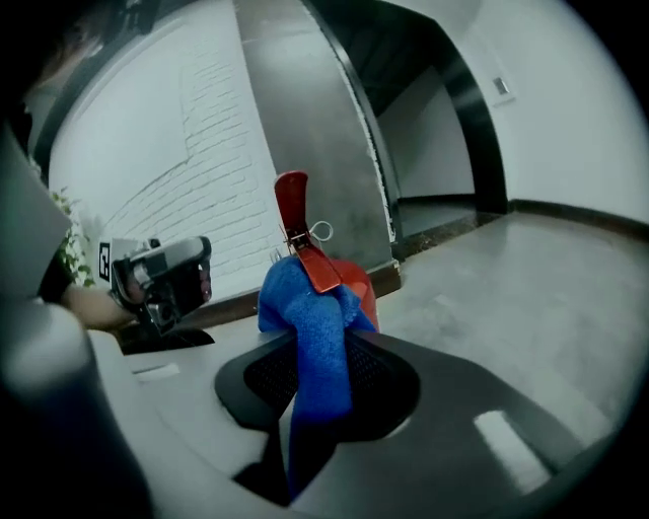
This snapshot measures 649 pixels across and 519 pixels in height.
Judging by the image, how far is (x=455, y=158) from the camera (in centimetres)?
193.8

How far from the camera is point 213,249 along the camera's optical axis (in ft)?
2.438

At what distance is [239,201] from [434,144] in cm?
349.6

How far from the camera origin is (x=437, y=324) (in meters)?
0.441

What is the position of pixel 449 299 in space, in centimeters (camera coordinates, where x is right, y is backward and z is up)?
(51.6, -51.8, -19.3)

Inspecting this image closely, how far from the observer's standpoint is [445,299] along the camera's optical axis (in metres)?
0.527

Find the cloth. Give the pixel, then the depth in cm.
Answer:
[315,336], 8.5 cm

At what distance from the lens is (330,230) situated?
0.585 meters

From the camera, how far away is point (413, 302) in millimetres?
586

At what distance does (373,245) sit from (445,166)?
3.064 metres

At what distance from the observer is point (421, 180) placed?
9.803 ft

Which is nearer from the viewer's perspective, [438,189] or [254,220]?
[254,220]

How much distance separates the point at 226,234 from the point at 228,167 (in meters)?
0.350

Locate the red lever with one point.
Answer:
(299, 228)

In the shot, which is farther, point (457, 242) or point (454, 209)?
point (454, 209)

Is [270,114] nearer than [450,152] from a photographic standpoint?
Yes

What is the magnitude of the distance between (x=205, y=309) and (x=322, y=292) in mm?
1085

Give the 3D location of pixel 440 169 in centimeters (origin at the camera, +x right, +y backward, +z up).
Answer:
(227.1, -237.4, 163.3)

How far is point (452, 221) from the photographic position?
135.3cm
